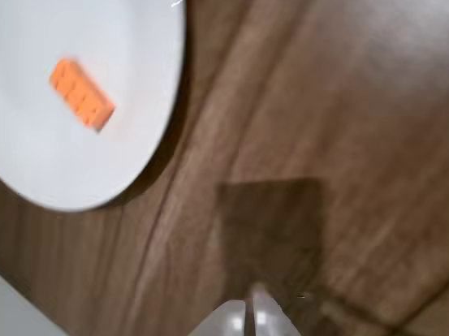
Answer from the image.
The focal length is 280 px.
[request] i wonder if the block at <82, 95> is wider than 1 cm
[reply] yes
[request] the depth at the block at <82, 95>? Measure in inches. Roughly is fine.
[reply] 6 in
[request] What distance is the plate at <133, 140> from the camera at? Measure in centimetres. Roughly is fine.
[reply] 16 cm
